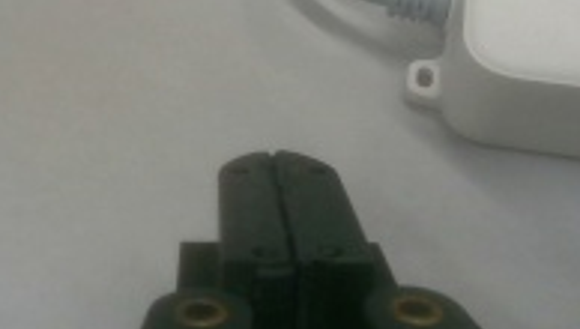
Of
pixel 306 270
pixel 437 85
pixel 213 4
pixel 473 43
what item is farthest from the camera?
pixel 213 4

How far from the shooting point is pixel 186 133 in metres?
0.18

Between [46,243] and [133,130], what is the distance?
0.04 m

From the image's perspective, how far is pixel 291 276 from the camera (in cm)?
8.1

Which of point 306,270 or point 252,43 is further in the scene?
point 252,43

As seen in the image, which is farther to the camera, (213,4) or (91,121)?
(213,4)

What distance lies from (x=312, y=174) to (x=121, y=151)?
0.269ft

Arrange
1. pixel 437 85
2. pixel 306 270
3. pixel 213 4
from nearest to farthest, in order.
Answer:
1. pixel 306 270
2. pixel 437 85
3. pixel 213 4

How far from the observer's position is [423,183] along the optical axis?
0.561 feet

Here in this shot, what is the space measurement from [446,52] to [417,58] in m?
0.02

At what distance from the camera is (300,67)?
7.49 inches

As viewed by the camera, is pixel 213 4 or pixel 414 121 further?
pixel 213 4

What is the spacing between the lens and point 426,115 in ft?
0.60

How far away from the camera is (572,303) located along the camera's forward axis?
0.512ft

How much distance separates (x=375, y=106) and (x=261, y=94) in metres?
0.03

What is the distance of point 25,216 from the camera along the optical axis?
163mm

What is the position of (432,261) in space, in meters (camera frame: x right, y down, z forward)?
(0.033, 0.023, 0.160)

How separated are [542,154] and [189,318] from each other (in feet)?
0.42

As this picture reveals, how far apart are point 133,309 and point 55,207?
0.118 feet

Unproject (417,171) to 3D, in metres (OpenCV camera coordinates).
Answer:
(0.032, 0.002, 0.173)

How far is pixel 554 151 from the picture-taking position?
0.563 ft

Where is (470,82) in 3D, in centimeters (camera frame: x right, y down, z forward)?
(4.2, -2.0, 16.0)

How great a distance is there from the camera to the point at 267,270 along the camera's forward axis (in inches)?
3.16
